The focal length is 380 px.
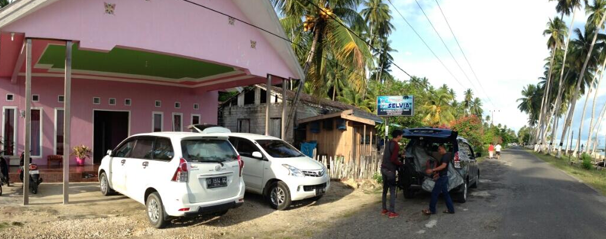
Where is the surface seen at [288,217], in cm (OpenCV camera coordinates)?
(-31, 198, 777)

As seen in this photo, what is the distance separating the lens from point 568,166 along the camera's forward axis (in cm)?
2581

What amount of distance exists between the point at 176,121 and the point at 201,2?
6.94 meters

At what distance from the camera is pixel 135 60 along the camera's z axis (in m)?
11.1

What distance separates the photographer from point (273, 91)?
21.3 meters

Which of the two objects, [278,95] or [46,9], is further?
[278,95]

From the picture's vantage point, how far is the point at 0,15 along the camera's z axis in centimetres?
692

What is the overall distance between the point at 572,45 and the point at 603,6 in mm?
7578

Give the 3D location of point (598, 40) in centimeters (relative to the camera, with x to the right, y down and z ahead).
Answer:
(2962, -801, 3959)

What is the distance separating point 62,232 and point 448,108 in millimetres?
33751

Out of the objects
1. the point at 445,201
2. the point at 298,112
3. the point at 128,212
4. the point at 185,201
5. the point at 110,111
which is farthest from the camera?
the point at 298,112

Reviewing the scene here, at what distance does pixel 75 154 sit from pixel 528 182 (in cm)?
1622

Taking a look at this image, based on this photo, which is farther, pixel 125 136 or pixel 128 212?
pixel 125 136

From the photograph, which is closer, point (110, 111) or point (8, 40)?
point (8, 40)

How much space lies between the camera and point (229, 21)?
35.0ft

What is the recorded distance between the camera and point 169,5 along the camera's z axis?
364 inches

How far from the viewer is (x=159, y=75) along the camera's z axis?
14.2m

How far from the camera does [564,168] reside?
23840 millimetres

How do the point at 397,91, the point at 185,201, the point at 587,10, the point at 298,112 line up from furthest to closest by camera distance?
1. the point at 587,10
2. the point at 397,91
3. the point at 298,112
4. the point at 185,201

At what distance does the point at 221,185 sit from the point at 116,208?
2590mm

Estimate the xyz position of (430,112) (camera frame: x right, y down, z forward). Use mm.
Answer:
(9753, -510, 29882)

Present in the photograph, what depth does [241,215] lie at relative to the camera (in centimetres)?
768

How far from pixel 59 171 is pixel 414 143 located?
31.9 ft
